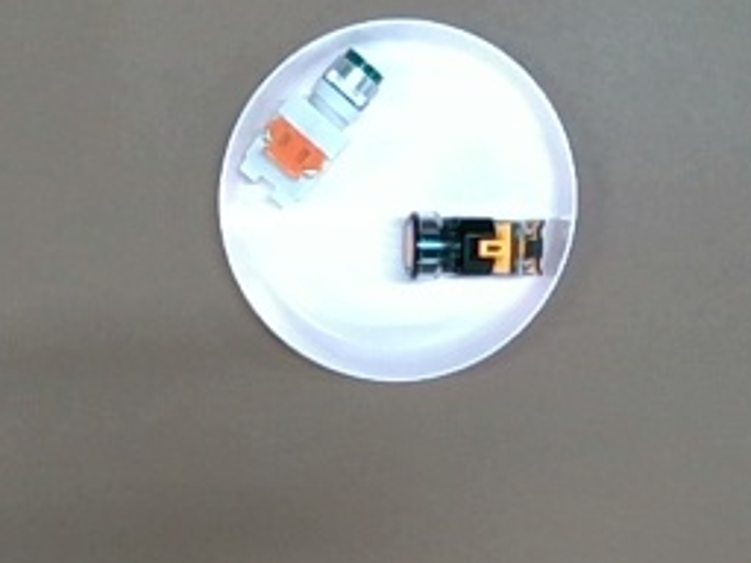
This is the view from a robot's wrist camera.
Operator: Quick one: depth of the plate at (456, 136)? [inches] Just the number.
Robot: 23.4
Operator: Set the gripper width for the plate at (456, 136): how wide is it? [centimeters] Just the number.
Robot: 18.7
